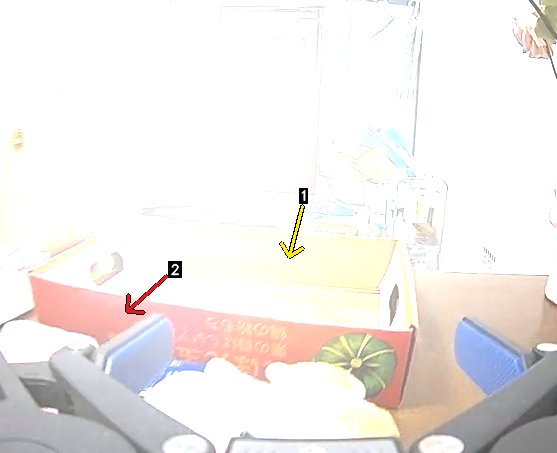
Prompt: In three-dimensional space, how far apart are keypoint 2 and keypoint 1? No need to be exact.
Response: 24 cm.

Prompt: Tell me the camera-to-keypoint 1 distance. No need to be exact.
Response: 52 cm.

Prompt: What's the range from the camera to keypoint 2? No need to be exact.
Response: 32 cm.

